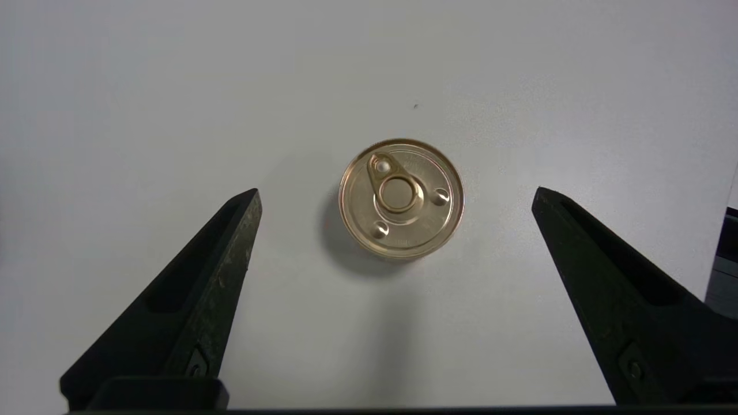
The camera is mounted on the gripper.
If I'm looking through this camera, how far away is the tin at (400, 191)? Approx. 199 millimeters.
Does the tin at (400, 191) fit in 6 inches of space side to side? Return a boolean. True
